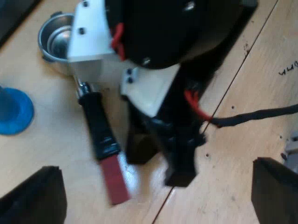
the tabletop at pixel column 261, row 84 depth (centimetres) = 36.1
camera range to the spot at column 8, row 95 (centimetres) = 26.1
distance camera to the blue tamper at pixel column 13, row 112 (centimetres) = 27.9
nearest to cam (the spot at column 121, row 201|the spot at column 238, row 184) = spot at column 121, row 201
Distance (the tabletop at pixel column 261, row 84, the blue tamper at pixel column 13, row 112) (centimetres) = 28.8
the spot at column 289, row 120-the spot at column 42, row 31 closer to camera = spot at column 42, row 31
